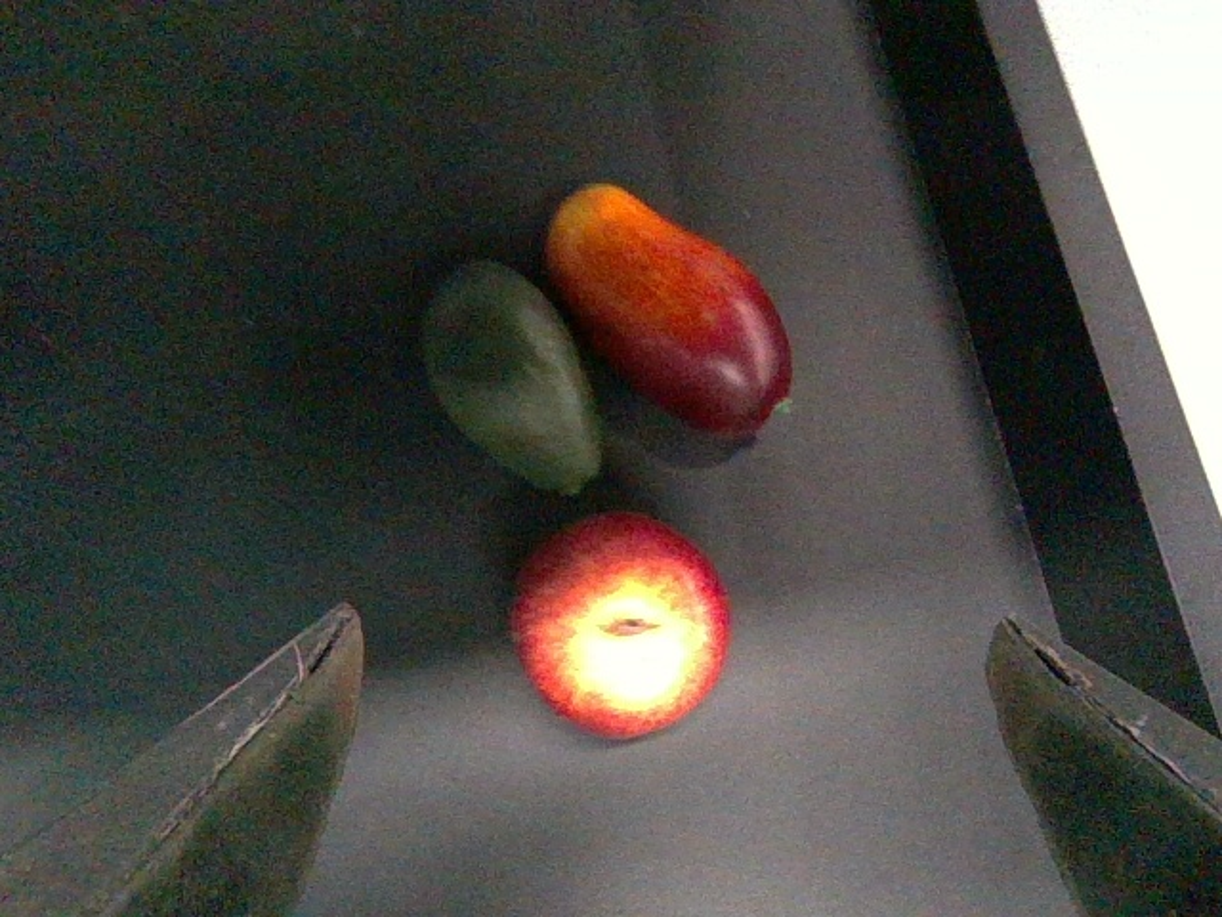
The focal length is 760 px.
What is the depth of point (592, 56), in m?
0.38
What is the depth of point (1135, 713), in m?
0.08
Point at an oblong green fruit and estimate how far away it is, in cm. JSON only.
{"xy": [510, 375], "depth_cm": 29.4}
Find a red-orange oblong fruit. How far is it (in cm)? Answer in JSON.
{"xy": [669, 308], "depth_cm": 30.0}
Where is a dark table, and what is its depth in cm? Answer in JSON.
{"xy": [231, 287], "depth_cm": 33.6}
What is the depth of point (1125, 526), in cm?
28.3
